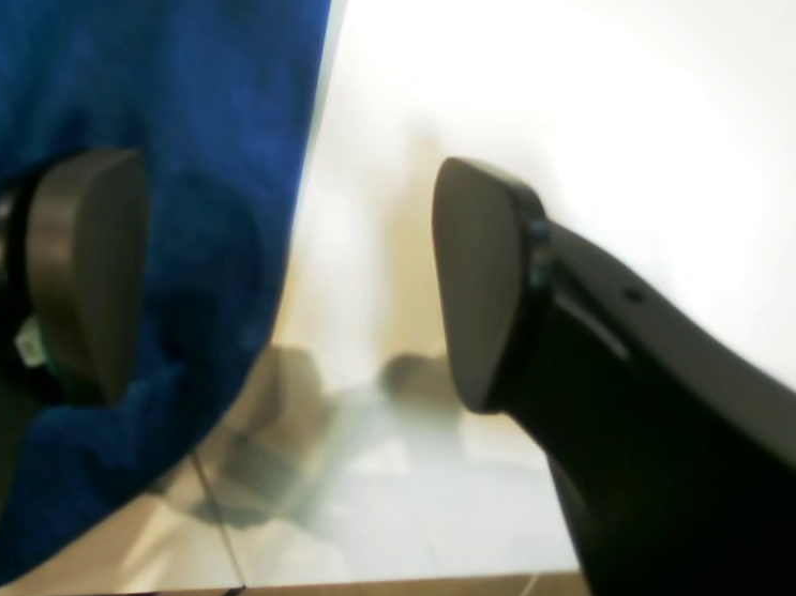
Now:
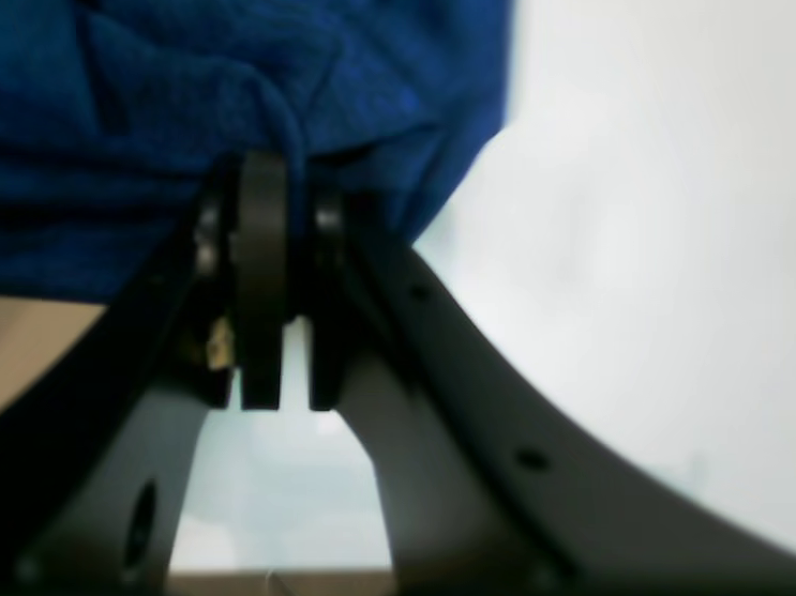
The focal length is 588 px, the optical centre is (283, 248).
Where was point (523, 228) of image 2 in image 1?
out of view
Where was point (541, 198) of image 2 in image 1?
out of view
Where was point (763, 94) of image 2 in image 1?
out of view
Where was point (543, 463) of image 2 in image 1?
on the gripper
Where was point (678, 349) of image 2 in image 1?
out of view
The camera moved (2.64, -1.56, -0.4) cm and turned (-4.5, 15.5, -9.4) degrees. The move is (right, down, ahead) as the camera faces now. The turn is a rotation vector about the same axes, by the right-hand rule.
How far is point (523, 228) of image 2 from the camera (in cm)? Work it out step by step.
Same point in image 1: out of view, so can't triangulate
Estimated depth ≈ 13.1 cm
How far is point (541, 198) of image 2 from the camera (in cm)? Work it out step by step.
Same point in image 1: out of view, so can't triangulate
Estimated depth ≈ 12.9 cm
